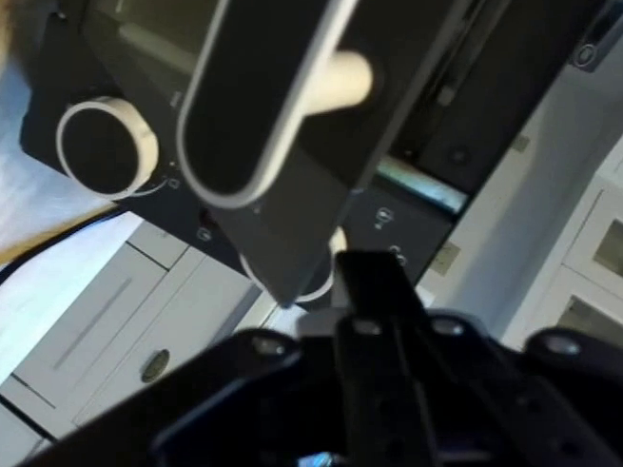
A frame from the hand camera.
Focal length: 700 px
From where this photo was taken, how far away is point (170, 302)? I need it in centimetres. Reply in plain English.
In camera coordinates, point (170, 302) has a depth of 145.7 cm.

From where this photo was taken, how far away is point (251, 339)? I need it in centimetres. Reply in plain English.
In camera coordinates, point (251, 339) has a depth of 12.0 cm.

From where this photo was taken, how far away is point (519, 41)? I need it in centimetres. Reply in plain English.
In camera coordinates, point (519, 41) has a depth of 23.9 cm.

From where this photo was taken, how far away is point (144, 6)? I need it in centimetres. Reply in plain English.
In camera coordinates, point (144, 6) has a depth of 26.9 cm.

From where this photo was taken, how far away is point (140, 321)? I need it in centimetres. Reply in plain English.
In camera coordinates, point (140, 321) has a depth of 143.1 cm.

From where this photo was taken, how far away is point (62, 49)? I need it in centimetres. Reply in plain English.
In camera coordinates, point (62, 49) has a depth of 27.4 cm.

